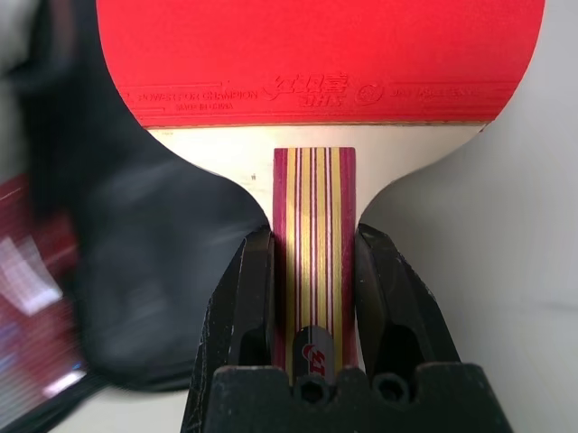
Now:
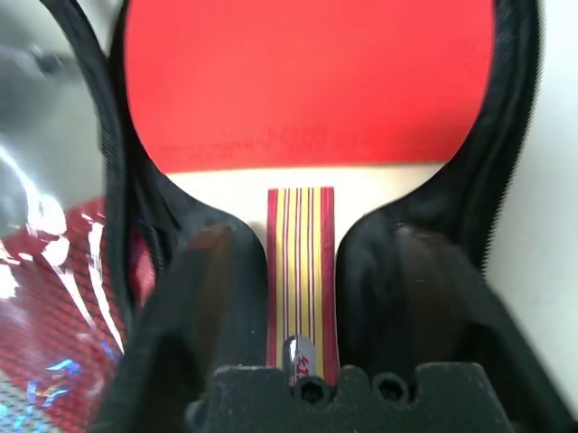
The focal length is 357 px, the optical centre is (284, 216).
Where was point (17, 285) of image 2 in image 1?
out of view
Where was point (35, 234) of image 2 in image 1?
out of view
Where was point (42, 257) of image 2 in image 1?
out of view
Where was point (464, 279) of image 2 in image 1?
on the gripper
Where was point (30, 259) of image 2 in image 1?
out of view
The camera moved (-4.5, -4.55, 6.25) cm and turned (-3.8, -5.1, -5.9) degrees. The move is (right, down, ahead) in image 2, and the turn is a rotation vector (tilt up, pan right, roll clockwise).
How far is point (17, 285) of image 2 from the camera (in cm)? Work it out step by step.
In image 1: out of view, so can't triangulate
Estimated depth: about 15.8 cm
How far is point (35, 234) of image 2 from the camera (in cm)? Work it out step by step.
In image 1: out of view, so can't triangulate
Estimated depth: about 16.1 cm
